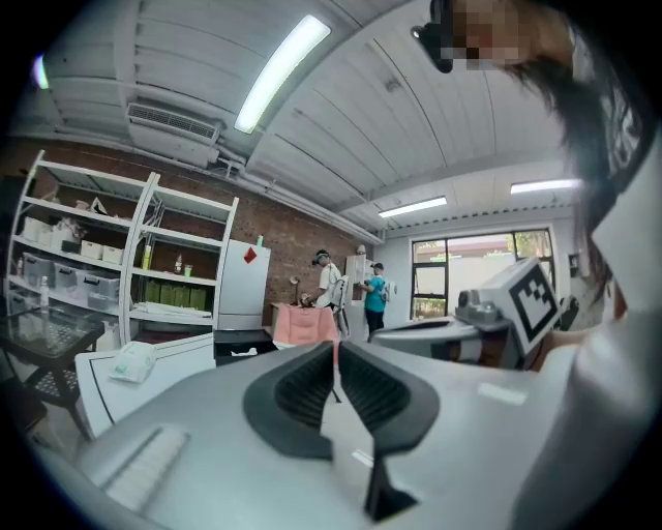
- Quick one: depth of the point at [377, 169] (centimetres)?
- 216.7 centimetres
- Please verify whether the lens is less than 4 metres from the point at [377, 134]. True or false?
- true
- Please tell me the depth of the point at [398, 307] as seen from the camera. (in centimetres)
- 418.5 centimetres
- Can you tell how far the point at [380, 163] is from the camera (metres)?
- 2.032 metres
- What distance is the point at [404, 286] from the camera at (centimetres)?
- 418.0 centimetres
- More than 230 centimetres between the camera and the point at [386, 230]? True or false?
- true
